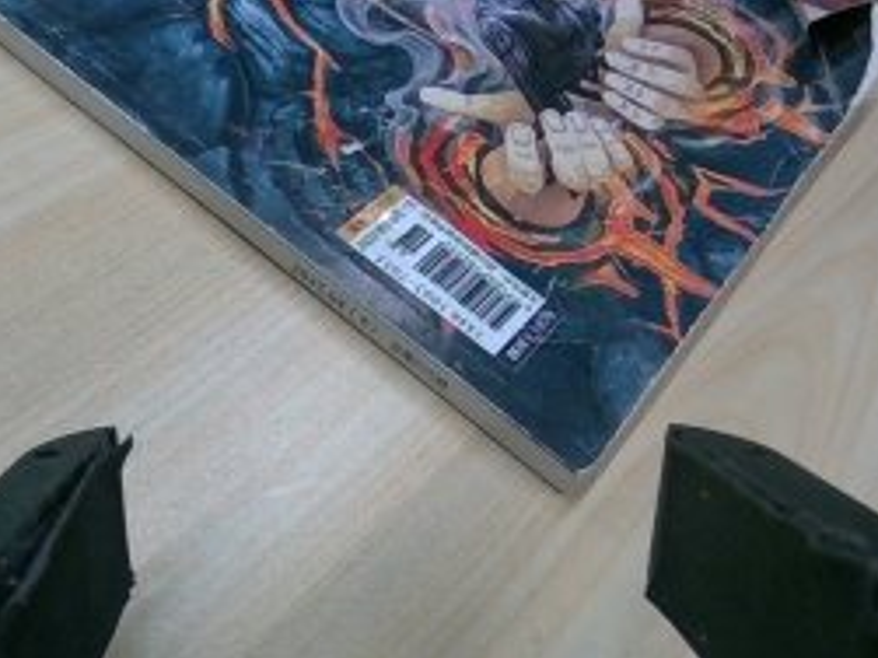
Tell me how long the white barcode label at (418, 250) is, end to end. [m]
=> 0.038 m
